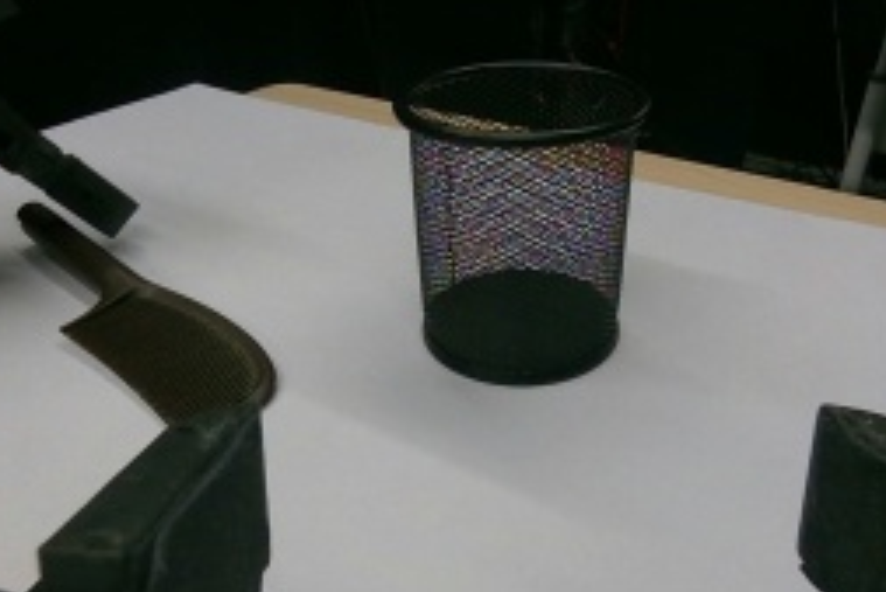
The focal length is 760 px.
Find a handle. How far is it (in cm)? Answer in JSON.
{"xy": [78, 253], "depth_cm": 36.9}
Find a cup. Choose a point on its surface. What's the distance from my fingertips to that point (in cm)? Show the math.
Where the fingertips would meet: pixel (528, 445), depth ≈ 11.2 cm
Cup: pixel (565, 103), depth ≈ 29.5 cm
Forward = object depth - fingertip depth = 29.5 - 11.2 = 18.3 cm
Right of the fingertips ≈ 2.9 cm
Down from the fingertips ≈ -12.2 cm
Total distance = √(forward² + right² + down²) = √(18.3² + 2.9² + (-12.2)²) = 22.2 cm
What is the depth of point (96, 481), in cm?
26.3
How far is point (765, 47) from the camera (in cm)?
166.2
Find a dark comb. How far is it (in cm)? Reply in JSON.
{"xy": [176, 352], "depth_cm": 31.1}
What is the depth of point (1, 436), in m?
0.284
